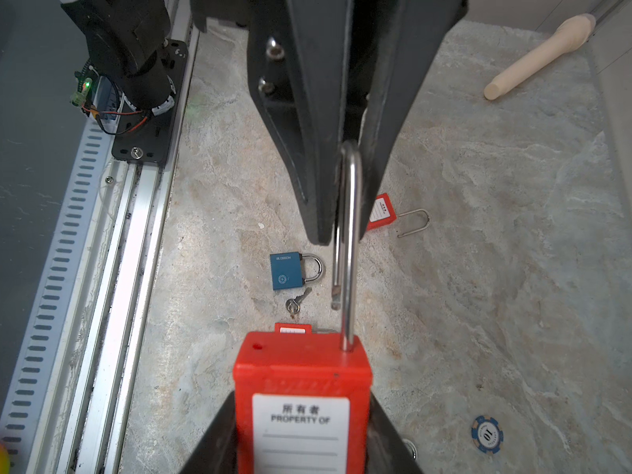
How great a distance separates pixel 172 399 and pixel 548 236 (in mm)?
573

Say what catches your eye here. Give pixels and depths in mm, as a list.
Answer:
- blue padlock (288,273): 339 mm
- loose key (297,303): 344 mm
- tabletop (502,287): 404 mm
- red padlock (301,369): 68 mm

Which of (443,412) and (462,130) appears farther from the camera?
(462,130)

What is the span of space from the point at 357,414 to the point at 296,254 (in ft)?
0.922

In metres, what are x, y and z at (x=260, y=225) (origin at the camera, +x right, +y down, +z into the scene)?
(-0.079, -0.013, 0.368)

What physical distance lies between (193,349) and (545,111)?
2.197 ft

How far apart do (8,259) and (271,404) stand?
0.434 metres

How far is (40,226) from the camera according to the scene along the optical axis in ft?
1.026

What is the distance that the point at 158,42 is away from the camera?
0.310 metres

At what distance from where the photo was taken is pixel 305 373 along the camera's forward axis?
68mm

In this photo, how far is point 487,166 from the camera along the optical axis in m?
0.461

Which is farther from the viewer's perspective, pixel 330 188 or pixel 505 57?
pixel 505 57

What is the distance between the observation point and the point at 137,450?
0.270m

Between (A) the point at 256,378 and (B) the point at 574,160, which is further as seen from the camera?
(B) the point at 574,160

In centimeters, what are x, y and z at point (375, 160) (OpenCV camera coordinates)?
(1.8, -2.2, 9.0)

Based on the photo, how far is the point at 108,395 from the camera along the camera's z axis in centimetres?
27.8

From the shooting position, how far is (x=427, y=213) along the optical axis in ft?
1.352

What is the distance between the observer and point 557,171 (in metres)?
0.482
